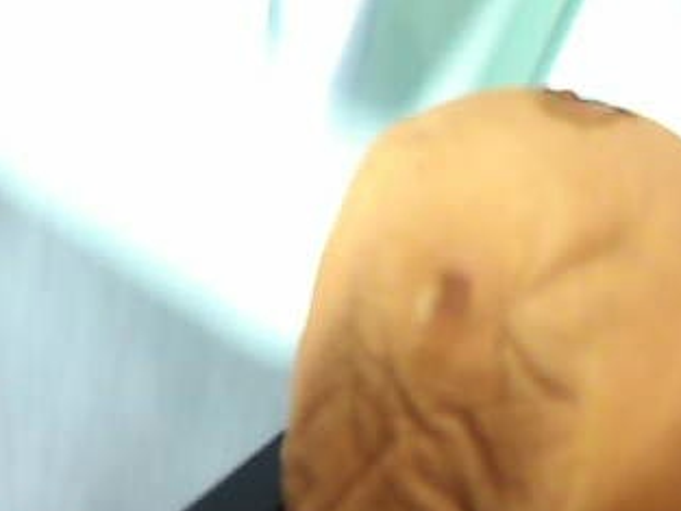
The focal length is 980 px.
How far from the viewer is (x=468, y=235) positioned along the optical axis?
84 mm

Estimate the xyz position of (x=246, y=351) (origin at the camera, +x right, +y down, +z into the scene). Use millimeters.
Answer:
(-31, 32, 343)

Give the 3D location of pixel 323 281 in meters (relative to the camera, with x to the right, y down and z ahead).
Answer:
(-0.002, 0.002, 0.096)

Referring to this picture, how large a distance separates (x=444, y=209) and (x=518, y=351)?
15 mm

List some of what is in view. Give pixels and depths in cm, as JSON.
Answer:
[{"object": "potato", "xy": [536, 412], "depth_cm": 7.9}]

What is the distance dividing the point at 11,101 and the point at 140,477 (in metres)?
0.156

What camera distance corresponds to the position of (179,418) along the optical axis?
14.07 inches

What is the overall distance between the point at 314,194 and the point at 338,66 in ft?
0.149

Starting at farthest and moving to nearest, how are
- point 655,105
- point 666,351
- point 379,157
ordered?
point 655,105
point 379,157
point 666,351

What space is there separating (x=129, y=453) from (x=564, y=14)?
0.752ft

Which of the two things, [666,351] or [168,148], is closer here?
[666,351]

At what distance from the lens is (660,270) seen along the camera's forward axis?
0.079 m

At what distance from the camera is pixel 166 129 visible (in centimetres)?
24.4

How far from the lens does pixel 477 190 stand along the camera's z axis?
0.281 ft

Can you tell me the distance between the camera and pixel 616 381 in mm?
77

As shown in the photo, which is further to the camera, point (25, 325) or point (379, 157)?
point (25, 325)

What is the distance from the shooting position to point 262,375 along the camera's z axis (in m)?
0.341

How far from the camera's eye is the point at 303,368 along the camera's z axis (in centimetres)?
9.5
